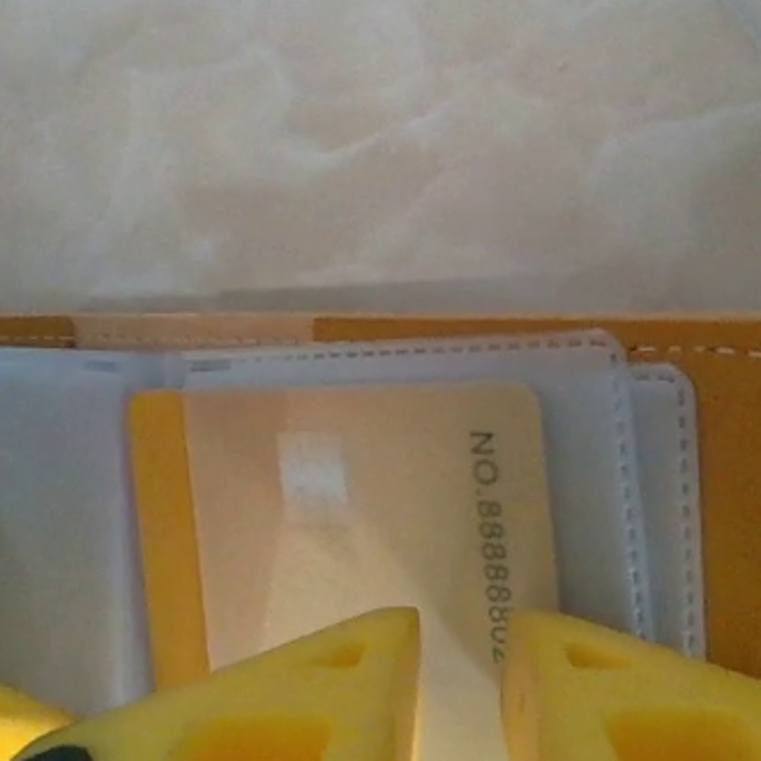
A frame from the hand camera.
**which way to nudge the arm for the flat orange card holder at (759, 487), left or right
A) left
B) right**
B

